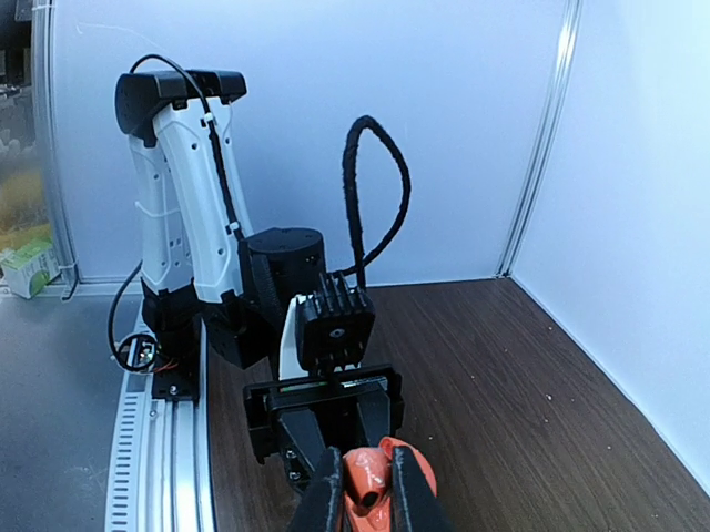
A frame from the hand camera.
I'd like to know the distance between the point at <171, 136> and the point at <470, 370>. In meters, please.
0.549 metres
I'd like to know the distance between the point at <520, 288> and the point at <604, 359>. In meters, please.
0.276 metres
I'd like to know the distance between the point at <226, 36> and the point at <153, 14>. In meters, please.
0.131 metres
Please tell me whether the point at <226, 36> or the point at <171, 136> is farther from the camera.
The point at <226, 36>
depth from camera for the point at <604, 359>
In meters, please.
0.645 metres
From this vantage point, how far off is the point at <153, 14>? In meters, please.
0.442 metres
